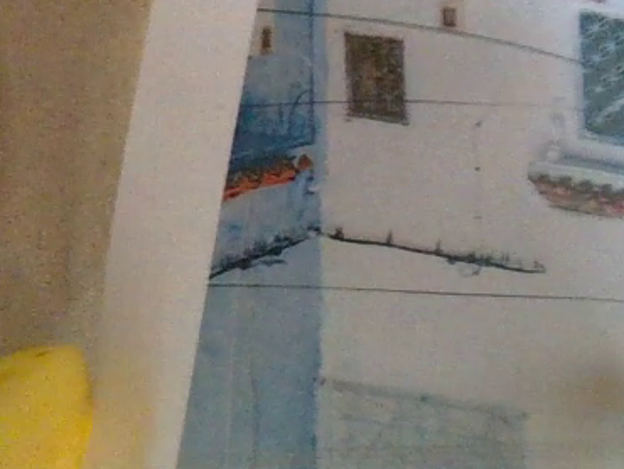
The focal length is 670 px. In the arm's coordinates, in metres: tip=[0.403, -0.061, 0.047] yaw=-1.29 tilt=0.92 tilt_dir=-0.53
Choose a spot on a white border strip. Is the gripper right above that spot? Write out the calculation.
White border strip: pixel (129, 377)
Going straight down, the gripper lands at: (345, 374)
Error right in the image ≈ -0.025 m
Error up in the image ≈ 0.001 m
Image right, in the arm's axes = (cos(yaw), sin(yaw)) = (cos(-1.29), sin(-1.29)) = (0.277, -0.961)
Image up, in the arm's axes = (-sin(yaw), cos(yaw)) = (0.961, 0.277)
Move = error right · image right + error up · image up = -0.025 · (0.277, -0.961) + 0.001 · (0.961, 0.277) = (-0.006, 0.024) m
Target = tip + move = (0.403, -0.061) + (-0.006, 0.024) = (0.397, -0.037) m
Distance to move = √((-0.006)² + 0.024²) = 0.025 m
Lined up (within 0.02 m)? 0.025 ≥ 0.02, so no
